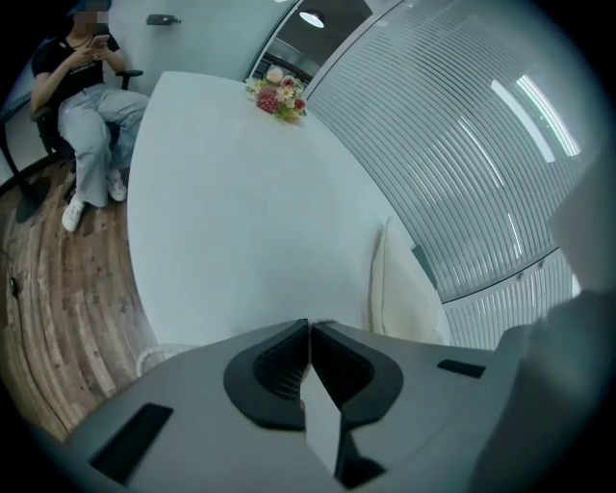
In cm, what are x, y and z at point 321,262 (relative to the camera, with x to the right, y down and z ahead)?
(1.5, 1.5, 15.3)

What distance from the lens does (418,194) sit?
406 millimetres

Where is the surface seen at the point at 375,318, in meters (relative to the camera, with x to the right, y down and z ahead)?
(0.083, 0.085, 0.156)

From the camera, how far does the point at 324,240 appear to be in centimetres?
17.2

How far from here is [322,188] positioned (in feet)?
0.751

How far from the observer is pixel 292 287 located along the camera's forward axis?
0.397 ft

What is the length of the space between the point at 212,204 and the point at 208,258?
0.165 feet

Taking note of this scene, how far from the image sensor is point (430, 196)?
1.249 ft

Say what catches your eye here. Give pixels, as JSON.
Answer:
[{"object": "pale drawstring", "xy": [402, 297]}]

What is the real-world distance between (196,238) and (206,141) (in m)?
0.139

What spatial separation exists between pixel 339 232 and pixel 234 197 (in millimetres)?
136

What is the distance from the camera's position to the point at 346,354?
6.6 centimetres

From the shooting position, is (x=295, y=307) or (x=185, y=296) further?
(x=295, y=307)

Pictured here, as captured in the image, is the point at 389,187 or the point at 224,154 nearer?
the point at 224,154

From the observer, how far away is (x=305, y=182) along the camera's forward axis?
206mm

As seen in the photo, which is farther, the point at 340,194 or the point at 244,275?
the point at 340,194

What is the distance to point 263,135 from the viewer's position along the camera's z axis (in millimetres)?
207

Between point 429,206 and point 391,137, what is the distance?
0.279 meters
